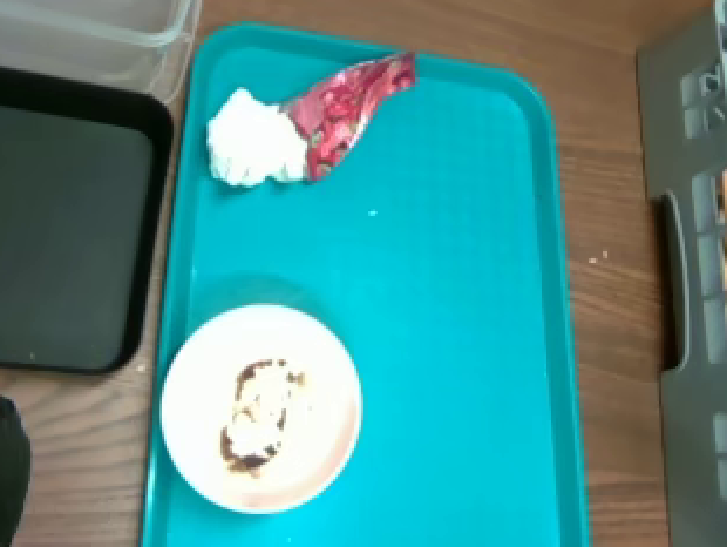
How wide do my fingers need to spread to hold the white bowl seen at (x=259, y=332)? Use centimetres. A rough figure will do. 12 cm
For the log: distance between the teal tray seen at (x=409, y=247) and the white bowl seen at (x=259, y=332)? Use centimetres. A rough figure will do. 14 cm
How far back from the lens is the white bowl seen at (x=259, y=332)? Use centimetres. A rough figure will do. 48 cm
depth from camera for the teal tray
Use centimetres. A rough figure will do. 58 cm
